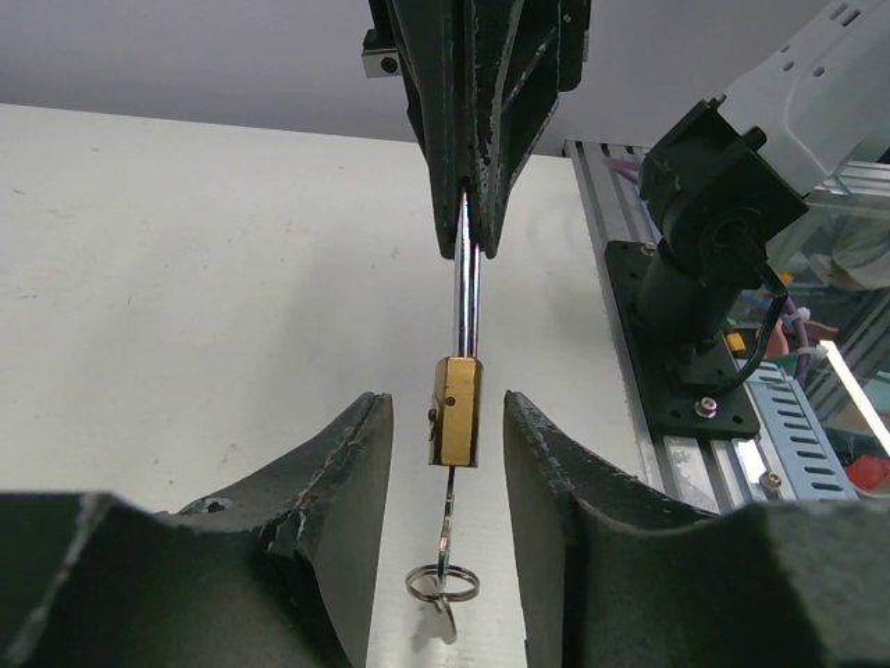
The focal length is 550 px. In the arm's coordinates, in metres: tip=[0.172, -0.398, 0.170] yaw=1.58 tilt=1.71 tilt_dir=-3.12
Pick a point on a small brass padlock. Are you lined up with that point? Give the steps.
Small brass padlock: at (455, 409)
Spot straight below the gripper: (445, 405)
Offset right in the picture ≈ 0.002 m
Offset up in the picture ≈ -0.014 m
Picture right, in the arm's axes = (cos(yaw), sin(yaw)) = (cos(1.58), sin(1.58)) = (-0.009, 1.000)
Picture up, in the arm's axes = (-sin(yaw), cos(yaw)) = (-1.000, -0.009)
Move = offset right × picture right + offset up × picture up = 0.002 × (-0.009, 1.000) + (-0.014) × (-1.000, -0.009) = (0.014, 0.002) m
New position = tip + move = (0.172, -0.398) + (0.014, 0.002) = (0.186, -0.396) m
Distance to move = √(0.014² + 0.002²) = 0.014 m
Lined up (within 0.02 m)? 0.014 < 0.02, so yes
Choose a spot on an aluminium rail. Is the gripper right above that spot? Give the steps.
Aluminium rail: at (723, 461)
Spot straight below the gripper: (445, 405)
Offset right in the picture ≈ 0.177 m
Offset up in the picture ≈ 0.097 m (as if seen from straight overhead; perspective puts the point's pixel below the landing spot)
Picture right, in the arm's axes = (cos(yaw), sin(yaw)) = (cos(1.58), sin(1.58)) = (-0.009, 1.000)
Picture up, in the arm's axes = (-sin(yaw), cos(yaw)) = (-1.000, -0.009)
Move = offset right × picture right + offset up × picture up = 0.177 × (-0.009, 1.000) + 0.097 × (-1.000, -0.009) = (-0.099, 0.176) m
New position = tip + move = (0.172, -0.398) + (-0.099, 0.176) = (0.073, -0.222) m
Distance to move = √((-0.099)² + 0.176²) = 0.202 m
Lined up (within 0.02 m)? 0.202 ≥ 0.02, so no
